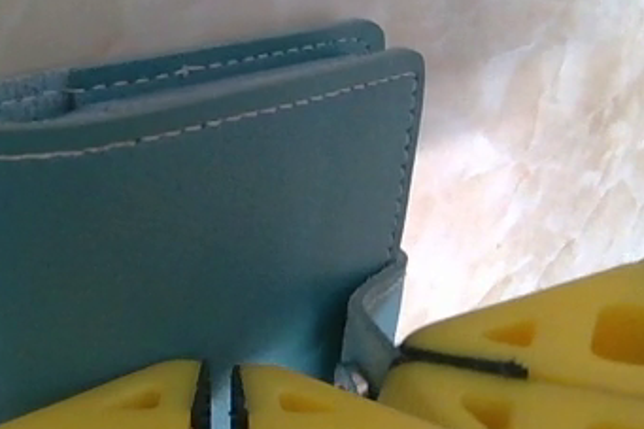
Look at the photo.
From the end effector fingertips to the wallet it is 1 inch.
